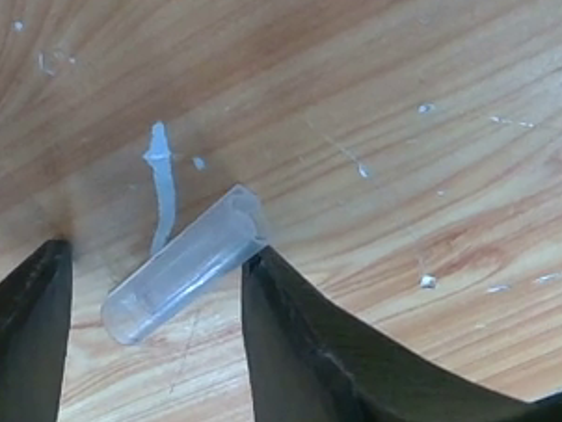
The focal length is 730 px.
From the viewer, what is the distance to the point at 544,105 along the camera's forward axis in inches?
5.38

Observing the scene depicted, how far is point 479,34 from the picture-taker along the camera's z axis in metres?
0.12

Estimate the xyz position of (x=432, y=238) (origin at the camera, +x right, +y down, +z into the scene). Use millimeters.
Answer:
(30, 5, 156)

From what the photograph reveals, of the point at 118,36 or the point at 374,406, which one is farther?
the point at 118,36

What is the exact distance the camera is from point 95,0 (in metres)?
0.11

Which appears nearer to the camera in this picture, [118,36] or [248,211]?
[118,36]

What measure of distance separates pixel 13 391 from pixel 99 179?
5.7 centimetres

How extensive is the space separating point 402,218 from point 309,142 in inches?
1.11

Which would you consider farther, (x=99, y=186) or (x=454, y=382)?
(x=99, y=186)

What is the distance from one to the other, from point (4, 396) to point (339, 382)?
0.04 meters

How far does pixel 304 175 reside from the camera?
0.462 ft

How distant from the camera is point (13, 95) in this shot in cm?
12.1

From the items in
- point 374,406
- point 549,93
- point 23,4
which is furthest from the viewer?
point 549,93

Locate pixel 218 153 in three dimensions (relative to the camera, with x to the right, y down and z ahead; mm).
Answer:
(-12, -11, 135)

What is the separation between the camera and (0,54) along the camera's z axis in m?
0.12

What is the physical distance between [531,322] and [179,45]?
0.11m

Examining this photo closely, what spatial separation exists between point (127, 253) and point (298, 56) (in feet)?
0.18

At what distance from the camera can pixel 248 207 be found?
0.14 meters

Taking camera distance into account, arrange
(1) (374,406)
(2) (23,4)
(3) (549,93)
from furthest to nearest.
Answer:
(3) (549,93)
(2) (23,4)
(1) (374,406)

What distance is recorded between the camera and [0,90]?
0.12m

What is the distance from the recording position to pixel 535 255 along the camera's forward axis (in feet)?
0.53

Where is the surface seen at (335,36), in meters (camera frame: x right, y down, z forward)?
(0.009, -0.029, 0.122)

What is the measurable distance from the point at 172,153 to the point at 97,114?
0.052 feet
